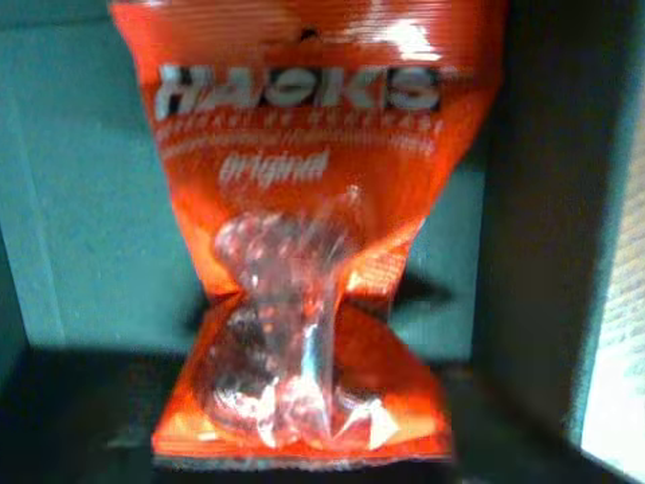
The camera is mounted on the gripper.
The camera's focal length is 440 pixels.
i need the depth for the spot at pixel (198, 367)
about 14.8 centimetres
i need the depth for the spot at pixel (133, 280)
about 17.5 centimetres
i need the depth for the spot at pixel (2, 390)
about 16.6 centimetres
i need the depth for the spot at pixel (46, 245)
about 17.2 centimetres
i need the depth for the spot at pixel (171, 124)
about 13.3 centimetres
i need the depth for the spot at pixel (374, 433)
about 12.9 centimetres
